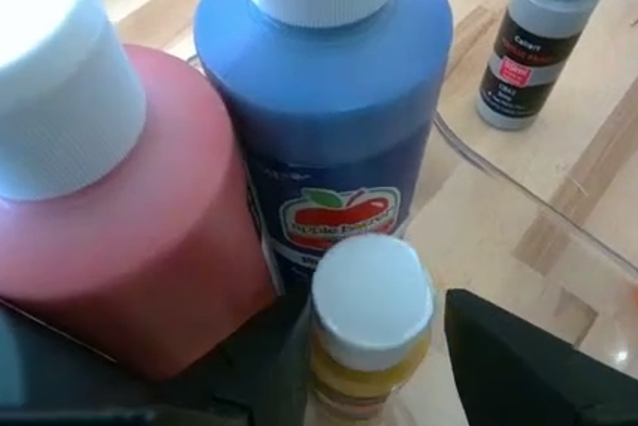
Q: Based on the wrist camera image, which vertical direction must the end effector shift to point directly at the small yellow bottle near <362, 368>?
down

